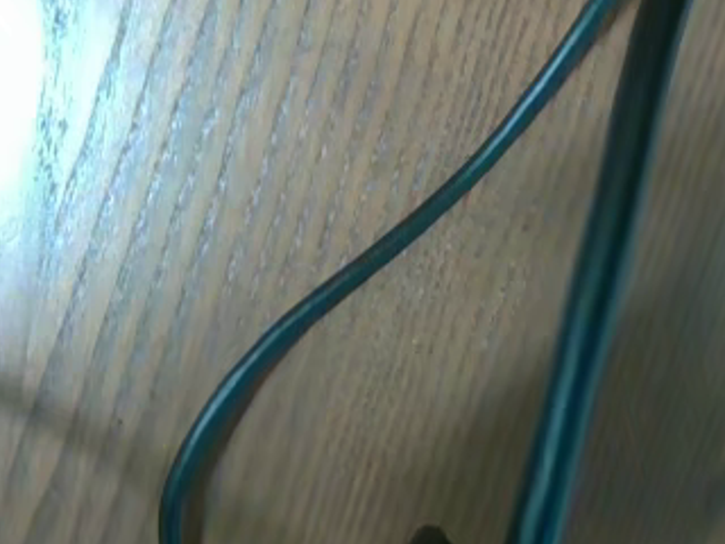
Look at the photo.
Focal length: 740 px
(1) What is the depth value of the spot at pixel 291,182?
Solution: The range from the camera to the spot at pixel 291,182 is 16.9 centimeters.
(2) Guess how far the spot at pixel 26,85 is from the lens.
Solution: The distance between the camera and the spot at pixel 26,85 comes out to 16.0 centimeters.
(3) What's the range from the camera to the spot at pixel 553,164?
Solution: The spot at pixel 553,164 is at a depth of 17.6 centimeters.
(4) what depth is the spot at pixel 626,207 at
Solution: Looking through the camera, the spot at pixel 626,207 is about 18.0 centimeters away.
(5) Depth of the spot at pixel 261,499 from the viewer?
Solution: The camera depth at the spot at pixel 261,499 is 18.2 centimeters.
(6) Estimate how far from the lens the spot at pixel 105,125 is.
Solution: Looking through the camera, the spot at pixel 105,125 is about 16.3 centimeters away.
